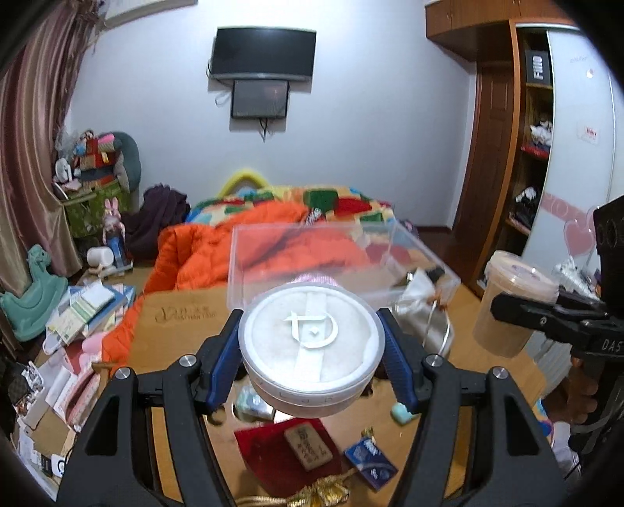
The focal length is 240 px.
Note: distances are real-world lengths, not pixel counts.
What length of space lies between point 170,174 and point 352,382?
1.92 metres

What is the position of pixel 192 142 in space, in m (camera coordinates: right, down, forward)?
(-0.875, -0.801, 1.466)

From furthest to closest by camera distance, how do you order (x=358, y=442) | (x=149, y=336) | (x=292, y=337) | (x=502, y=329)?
(x=149, y=336)
(x=358, y=442)
(x=502, y=329)
(x=292, y=337)

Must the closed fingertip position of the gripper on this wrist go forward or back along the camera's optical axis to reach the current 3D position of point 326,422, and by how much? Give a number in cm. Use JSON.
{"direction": "forward", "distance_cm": 4.3}

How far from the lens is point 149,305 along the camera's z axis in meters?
0.27

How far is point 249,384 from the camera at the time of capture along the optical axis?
199 millimetres

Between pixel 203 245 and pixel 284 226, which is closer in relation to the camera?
pixel 284 226

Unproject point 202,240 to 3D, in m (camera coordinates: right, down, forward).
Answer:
(-0.229, -0.025, 0.464)

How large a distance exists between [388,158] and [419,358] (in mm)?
2111

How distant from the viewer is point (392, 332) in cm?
9.7

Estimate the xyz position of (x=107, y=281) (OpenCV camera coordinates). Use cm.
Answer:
(-81.3, 11.6, 68.6)

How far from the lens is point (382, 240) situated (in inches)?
14.97

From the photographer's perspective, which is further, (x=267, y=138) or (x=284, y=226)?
(x=267, y=138)

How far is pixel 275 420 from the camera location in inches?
6.73

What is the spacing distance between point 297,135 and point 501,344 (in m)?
1.81

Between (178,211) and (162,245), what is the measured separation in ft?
1.99

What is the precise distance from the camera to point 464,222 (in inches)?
84.50

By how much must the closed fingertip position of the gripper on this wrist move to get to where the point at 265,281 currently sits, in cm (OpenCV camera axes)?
(-6.7, 0.8, 21.0)

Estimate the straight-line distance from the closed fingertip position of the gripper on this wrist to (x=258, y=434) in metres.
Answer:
0.12

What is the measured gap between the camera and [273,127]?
1.58 m

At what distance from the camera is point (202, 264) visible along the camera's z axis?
0.38 meters

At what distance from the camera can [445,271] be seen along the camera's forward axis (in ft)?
0.84

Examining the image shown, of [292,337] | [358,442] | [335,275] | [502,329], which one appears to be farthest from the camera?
[335,275]

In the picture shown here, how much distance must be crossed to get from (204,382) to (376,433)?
179 millimetres

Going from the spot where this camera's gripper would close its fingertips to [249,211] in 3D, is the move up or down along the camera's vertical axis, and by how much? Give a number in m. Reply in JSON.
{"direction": "up", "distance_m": 0.117}

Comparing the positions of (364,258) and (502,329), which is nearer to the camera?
(502,329)

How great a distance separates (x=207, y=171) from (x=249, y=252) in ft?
5.15
